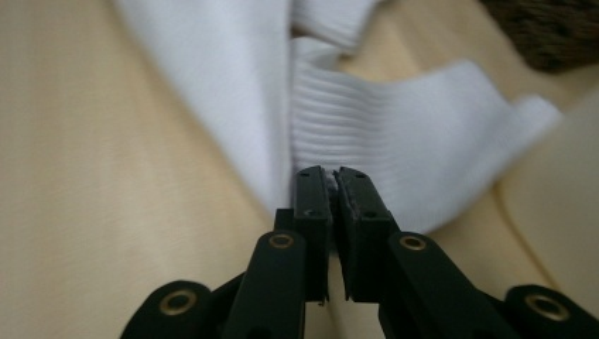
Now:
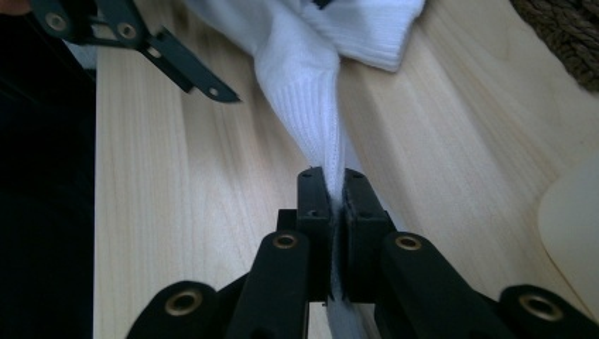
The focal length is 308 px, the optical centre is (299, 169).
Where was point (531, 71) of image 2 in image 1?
[485, 46]
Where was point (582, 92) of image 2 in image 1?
[527, 69]
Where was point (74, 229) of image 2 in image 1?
out of view
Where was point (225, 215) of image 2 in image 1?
[143, 185]
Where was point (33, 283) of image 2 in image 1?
out of view
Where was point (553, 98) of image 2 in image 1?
[504, 73]
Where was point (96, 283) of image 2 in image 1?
out of view
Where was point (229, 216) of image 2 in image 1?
[149, 186]
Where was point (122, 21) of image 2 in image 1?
moved
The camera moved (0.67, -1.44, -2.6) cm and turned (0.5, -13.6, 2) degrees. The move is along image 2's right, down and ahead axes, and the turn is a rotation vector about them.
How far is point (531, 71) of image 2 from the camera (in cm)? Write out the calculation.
In image 1: (485, 46)
Lens distortion: small
Corrected for the turn = (485, 46) rotated by (-0.5, 13.6, -2) degrees = (597, 16)
Disparity in x = 597 - 531 = 66 px
Pixels from centre = 597 - 299 = 298 px
Depth = (focal length × move right - pixels from centre × move ahead) / disparity = (308 × 0.67 - 298 × (-2.6)) / 66 = (206.36 - (-774.8)) / 66 = 981.16 / 66 = 14.9 cm
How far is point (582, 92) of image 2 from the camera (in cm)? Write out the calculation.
In image 1: (527, 69)
Lens distortion: small
Corrected for the turn = (527, 69) rotated by (-0.5, 13.6, -2) degrees = (661, 36)
Disparity in x = 661 - 582 = 79 px
Pixels from centre = 661 - 299 = 362 px
Depth = (focal length × move right - pixels from centre × move ahead) / disparity = (308 × 0.67 - 362 × (-2.6)) / 79 = (206.36 - (-941.2)) / 79 = 1147.56 / 79 = 14.5 cm
